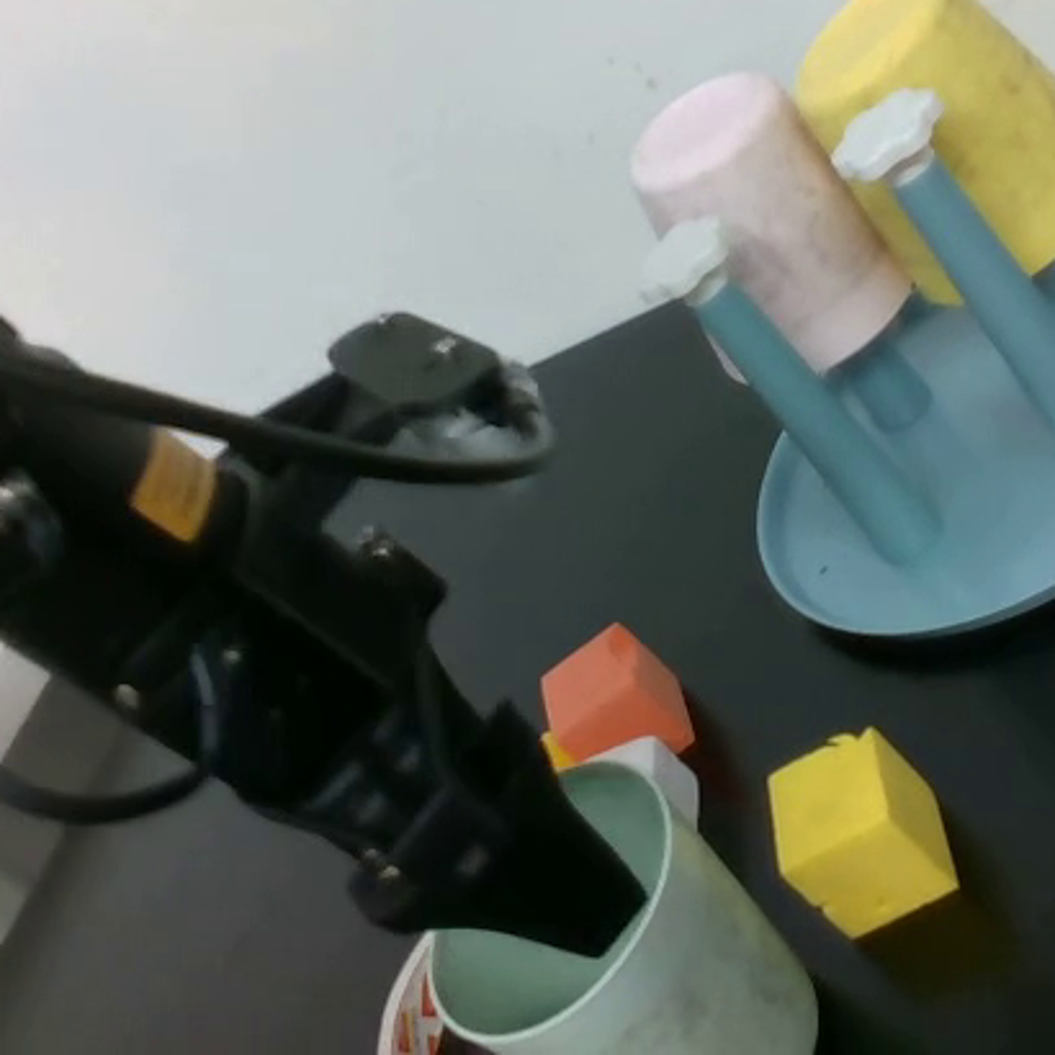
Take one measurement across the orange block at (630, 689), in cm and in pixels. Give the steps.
Actual size: about 4.5 cm
Opposite edges: (544, 701), (677, 684)
Size in pixels = sqrt((677 - 544)^2 + (701 - 684)^2) = 134 px
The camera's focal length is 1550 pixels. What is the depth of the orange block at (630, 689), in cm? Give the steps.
Depth = focal length * actual size / size in pixels = 1550 * 4.5 / 134 = 52.1 cm
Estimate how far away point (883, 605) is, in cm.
48.9
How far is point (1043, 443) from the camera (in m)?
0.495
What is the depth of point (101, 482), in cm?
29.9
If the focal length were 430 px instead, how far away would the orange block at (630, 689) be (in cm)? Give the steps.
Depth = focal length * actual size / size in pixels = 430 * 4.5 / 134 = 14.4 cm
